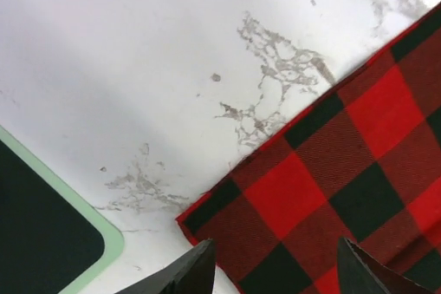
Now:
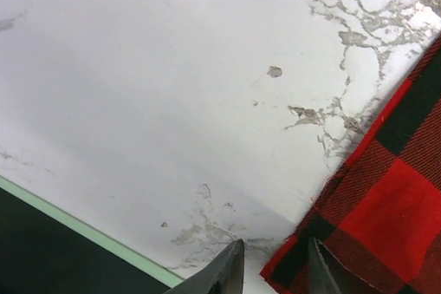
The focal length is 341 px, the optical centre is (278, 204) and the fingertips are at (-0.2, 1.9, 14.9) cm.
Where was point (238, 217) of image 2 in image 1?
[166, 175]
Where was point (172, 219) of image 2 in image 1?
[111, 166]
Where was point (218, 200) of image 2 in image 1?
[153, 158]
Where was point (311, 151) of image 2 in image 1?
[230, 137]
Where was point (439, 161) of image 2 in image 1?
[319, 163]
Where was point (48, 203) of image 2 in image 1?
[5, 130]
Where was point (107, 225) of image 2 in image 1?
[52, 160]
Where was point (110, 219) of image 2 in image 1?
[57, 156]
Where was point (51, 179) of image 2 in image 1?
[14, 108]
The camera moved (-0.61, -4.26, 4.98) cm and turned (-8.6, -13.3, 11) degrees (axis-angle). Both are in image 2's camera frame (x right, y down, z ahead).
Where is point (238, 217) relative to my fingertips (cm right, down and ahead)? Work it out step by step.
Match in image 1: (166, 175)
Lens distortion: small
Corrected for the turn = (166, 175) rotated by (8.6, 13.3, -11) degrees = (239, 139)
Disparity in y = 139 - 217 = -78 px
Pixels from centre = 139 - 204 = -65 px
Depth = (focal length × move down - pixels from centre × move ahead) / disparity = (341 × (-4.26) - (-65) × 4.98) / (-78) = (-1452.66 - (-323.7)) / (-78) = -1128.96 / (-78) = 14.5 cm
Right of the camera = (x - centre x) × depth / focal length = (238 - 278) × 14.5 / 341 = -1.7 cm
Down from the camera = (y - centre y) × depth / focal length = (217 - 204) × 14.5 / 341 = 0.6 cm
Offset = (right, down, depth) - fingertips = (-1.7, 0.6, 14.5) - (-0.2, 1.9, 14.9) = (-1.5, -1.3, -0.4) cm
If I closed now, would that point be between the fingertips? maybe
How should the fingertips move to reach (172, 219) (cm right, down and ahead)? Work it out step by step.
Match in image 1: (111, 166)
Lens distortion: small
Corrected for the turn = (111, 166) rotated by (8.6, 13.3, -11) degrees = (189, 142)
Disparity in y = 142 - 219 = -77 px
Pixels from centre = 142 - 204 = -62 px
Depth = (focal length × move down - pixels from centre × move ahead) / disparity = (341 × (-4.26) - (-62) × 4.98) / (-77) = (-1452.66 - (-308.76)) / (-77) = -1143.9 / (-77) = 14.9 cm
Right of the camera = (x - centre x) × depth / focal length = (172 - 278) × 14.9 / 341 = -4.6 cm
Down from the camera = (y - centre y) × depth / focal length = (219 - 204) × 14.9 / 341 = 0.7 cm
Offset = (right, down, depth) - fingertips = (-4.6, 0.7, 14.9) - (-0.2, 1.9, 14.9) = (-4.4, -1.2, 0.0) cm
If I closed now, would that point be between the fingertips? maybe
